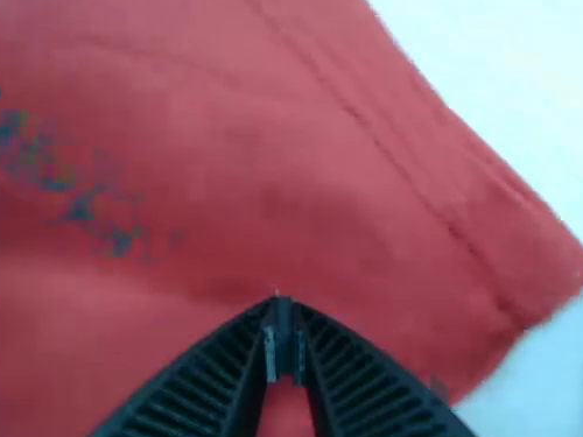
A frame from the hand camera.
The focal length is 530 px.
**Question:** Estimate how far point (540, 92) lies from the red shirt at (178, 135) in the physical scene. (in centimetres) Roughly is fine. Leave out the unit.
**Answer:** 11

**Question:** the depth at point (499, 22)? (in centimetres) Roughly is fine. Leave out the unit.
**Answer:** 16

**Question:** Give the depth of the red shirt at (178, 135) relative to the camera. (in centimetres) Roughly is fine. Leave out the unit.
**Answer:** 16

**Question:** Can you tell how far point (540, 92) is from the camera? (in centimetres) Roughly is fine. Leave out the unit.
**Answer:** 16

